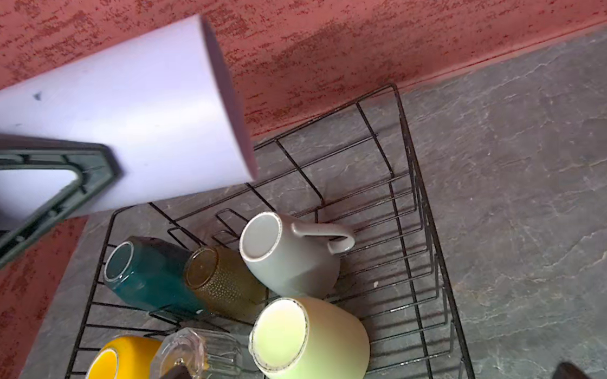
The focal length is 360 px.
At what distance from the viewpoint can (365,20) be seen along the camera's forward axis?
0.49m

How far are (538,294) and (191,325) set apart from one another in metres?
0.46

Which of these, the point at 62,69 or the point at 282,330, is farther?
the point at 282,330

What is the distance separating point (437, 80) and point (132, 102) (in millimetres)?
463

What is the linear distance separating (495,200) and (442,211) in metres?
0.06

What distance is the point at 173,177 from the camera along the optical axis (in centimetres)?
19.3

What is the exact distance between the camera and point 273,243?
377 millimetres

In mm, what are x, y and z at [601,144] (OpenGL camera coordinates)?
(335, 47, -357)

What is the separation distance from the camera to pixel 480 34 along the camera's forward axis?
19.01 inches

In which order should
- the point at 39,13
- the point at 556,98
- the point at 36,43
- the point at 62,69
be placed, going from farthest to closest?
the point at 36,43 > the point at 39,13 > the point at 556,98 > the point at 62,69

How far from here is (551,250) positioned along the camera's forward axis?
342mm

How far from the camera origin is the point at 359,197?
0.51m

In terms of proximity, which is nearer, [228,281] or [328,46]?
[228,281]

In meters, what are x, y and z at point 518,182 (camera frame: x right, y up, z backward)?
(0.253, 0.008, -0.391)

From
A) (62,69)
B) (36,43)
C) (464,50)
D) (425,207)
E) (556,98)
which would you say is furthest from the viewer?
(36,43)

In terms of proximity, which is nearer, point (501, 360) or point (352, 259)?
point (501, 360)

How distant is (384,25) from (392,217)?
250mm

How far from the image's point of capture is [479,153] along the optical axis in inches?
17.12

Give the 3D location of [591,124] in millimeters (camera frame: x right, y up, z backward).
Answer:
(335, 71, -373)

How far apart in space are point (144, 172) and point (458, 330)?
224 millimetres

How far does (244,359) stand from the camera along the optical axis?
413mm

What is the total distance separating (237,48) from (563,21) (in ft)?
1.54

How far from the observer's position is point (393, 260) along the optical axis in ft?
1.39
